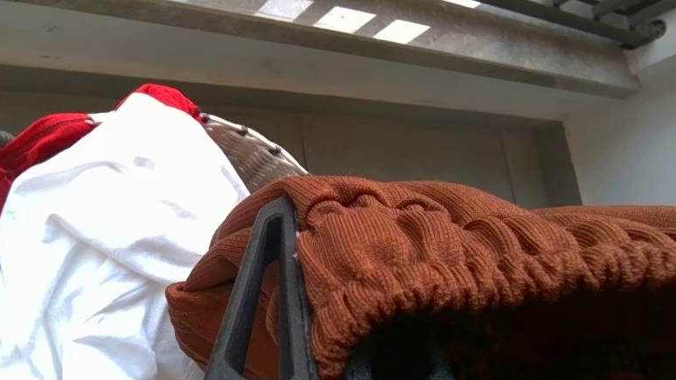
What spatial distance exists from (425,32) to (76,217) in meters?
0.681

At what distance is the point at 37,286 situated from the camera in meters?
0.364

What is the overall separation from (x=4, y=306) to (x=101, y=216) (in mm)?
97

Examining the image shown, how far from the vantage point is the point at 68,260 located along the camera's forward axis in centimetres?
36.9

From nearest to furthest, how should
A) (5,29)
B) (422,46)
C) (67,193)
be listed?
(67,193), (5,29), (422,46)

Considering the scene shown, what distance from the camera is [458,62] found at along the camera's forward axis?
0.978 metres

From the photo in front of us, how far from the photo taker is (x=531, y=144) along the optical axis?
1.505 metres

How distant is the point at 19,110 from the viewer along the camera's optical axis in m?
0.786

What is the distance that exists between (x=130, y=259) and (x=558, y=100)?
3.691 ft

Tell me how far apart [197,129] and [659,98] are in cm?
117.4

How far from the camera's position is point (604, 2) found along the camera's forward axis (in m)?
1.149

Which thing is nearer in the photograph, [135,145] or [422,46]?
[135,145]

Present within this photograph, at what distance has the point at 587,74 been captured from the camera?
119.4 centimetres

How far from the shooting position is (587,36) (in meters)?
1.221

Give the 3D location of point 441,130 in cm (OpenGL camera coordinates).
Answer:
(22.4, 13.0, -131.7)

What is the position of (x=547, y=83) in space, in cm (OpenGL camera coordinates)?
(39.5, 20.0, -116.6)

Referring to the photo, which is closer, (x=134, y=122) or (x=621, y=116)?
(x=134, y=122)

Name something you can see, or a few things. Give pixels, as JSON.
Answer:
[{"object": "ribbed waistband", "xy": [485, 248]}]
